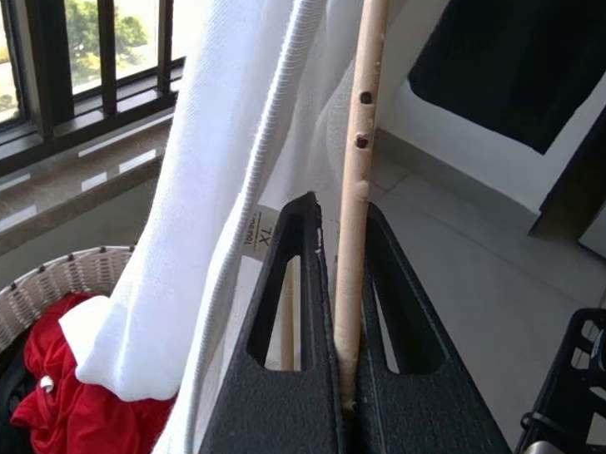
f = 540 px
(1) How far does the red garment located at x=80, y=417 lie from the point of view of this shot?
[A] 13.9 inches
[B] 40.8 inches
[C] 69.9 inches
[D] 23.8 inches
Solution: [D]
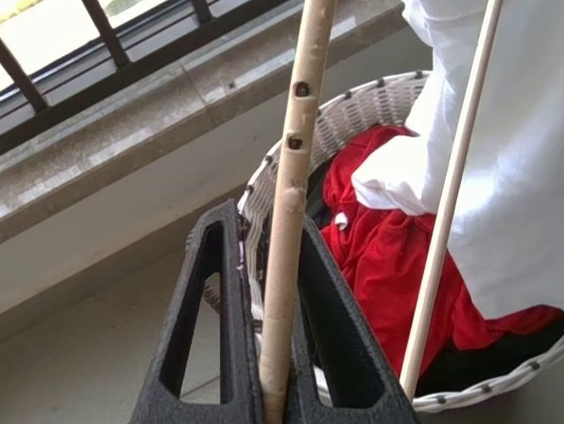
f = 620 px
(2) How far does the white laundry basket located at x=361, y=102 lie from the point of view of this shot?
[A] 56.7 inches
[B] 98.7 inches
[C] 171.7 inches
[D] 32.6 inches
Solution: [D]
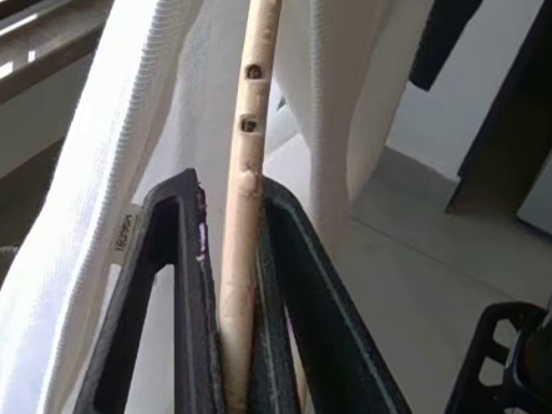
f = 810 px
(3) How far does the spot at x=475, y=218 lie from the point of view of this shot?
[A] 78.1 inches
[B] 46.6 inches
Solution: [A]
